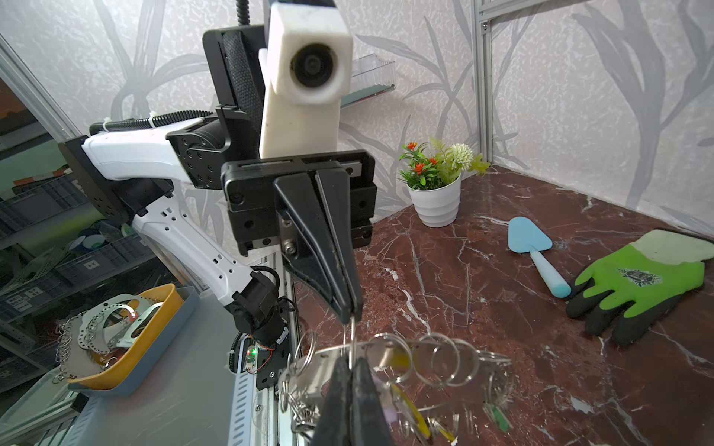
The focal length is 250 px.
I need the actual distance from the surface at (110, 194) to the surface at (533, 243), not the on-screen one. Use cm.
Roughly 71.9 centimeters.
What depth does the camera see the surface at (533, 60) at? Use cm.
Roughly 60.1 centimeters.
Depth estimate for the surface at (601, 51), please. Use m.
Roughly 0.480 meters.
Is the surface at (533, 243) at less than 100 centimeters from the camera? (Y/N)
Y.
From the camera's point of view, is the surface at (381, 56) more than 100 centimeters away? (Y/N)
N.
